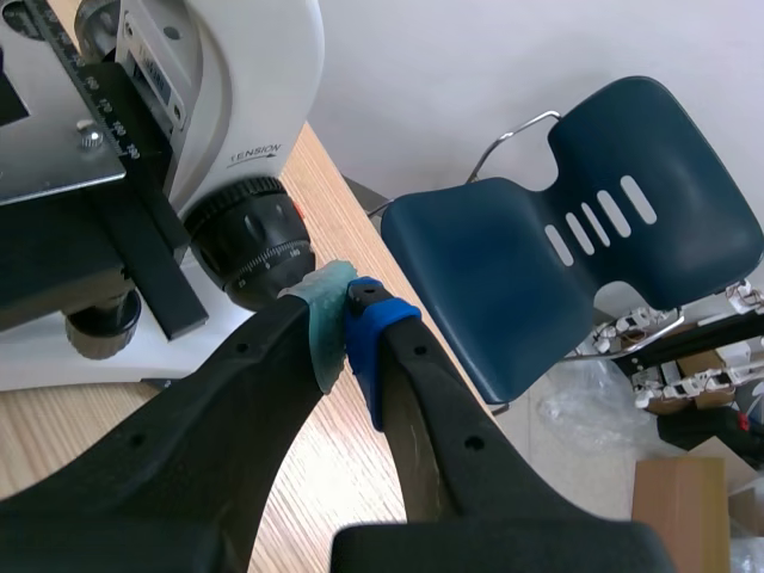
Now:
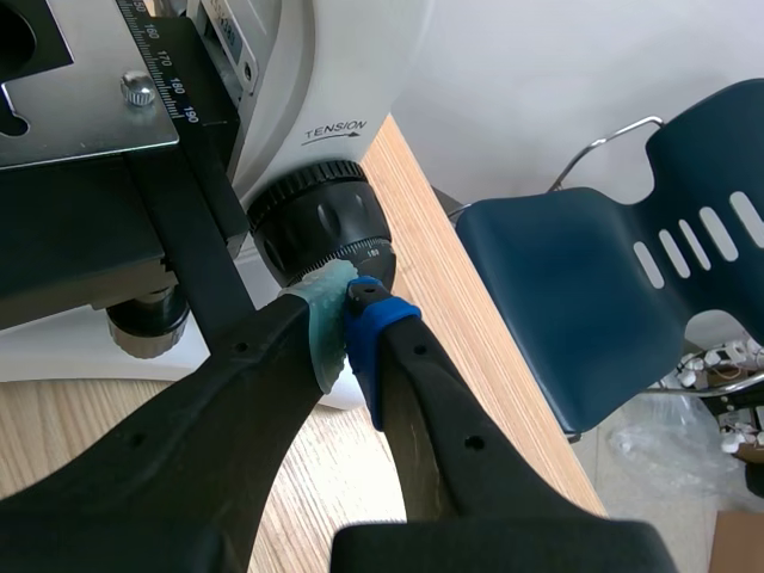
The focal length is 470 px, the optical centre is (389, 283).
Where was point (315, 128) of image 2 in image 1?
[238, 153]
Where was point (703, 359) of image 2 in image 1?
[615, 327]
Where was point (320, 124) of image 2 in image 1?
[242, 150]
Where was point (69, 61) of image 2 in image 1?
[26, 114]
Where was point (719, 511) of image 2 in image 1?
[637, 461]
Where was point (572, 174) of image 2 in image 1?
[486, 166]
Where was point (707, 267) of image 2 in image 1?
[607, 244]
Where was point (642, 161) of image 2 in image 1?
[546, 151]
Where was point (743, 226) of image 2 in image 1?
[632, 205]
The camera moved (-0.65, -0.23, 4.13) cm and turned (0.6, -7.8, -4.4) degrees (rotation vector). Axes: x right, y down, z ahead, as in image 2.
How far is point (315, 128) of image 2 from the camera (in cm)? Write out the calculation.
Same point in image 1: (238, 153)
Lens distortion: small
Without the rotation = (238, 153) rotated by (-0.6, 7.8, 4.4) degrees = (316, 154)
Disparity in y = 154 - 128 = 26 px
Pixels from centre = 154 - 283 = -129 px
Depth = (focal length × move down - pixels from centre × move ahead) / disparity = (470 × (-0.23) - (-129) × 4.13) / 26 = (-108.1 - (-532.77)) / 26 = 424.67 / 26 = 16.3 cm
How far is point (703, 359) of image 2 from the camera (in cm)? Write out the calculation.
Same point in image 1: (615, 327)
Lens distortion: small
Without the rotation = (615, 327) rotated by (-0.6, 7.8, 4.4) degrees = (695, 357)
Disparity in x = 695 - 703 = -8 px, too small to triangulate
Estimated depth ≈ 143.0 cm
